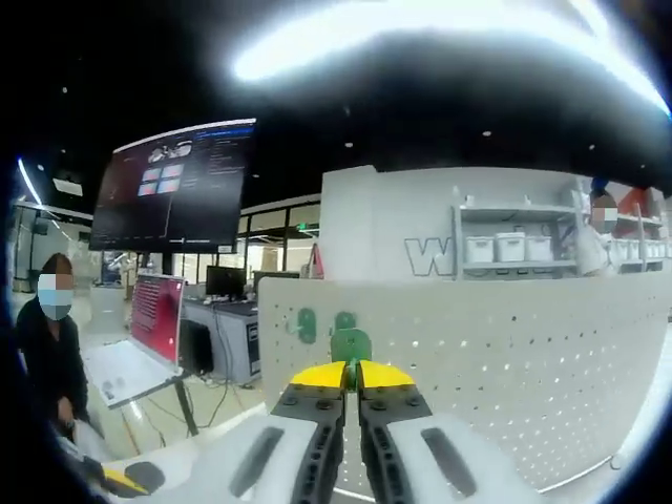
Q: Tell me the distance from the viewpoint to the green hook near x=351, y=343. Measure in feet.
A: I'd estimate 0.4 feet.
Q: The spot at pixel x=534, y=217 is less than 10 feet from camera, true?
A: Yes
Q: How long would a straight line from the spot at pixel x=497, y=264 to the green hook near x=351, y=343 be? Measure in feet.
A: Approximately 6.8 feet.
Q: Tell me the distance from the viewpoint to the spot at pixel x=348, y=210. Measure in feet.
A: Close to 9.3 feet.
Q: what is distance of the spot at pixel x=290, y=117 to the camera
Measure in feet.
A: Around 6.6 feet.
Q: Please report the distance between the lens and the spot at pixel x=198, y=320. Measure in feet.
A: Looks like 6.6 feet.
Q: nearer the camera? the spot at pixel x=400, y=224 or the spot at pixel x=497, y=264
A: The spot at pixel x=497, y=264, I think.
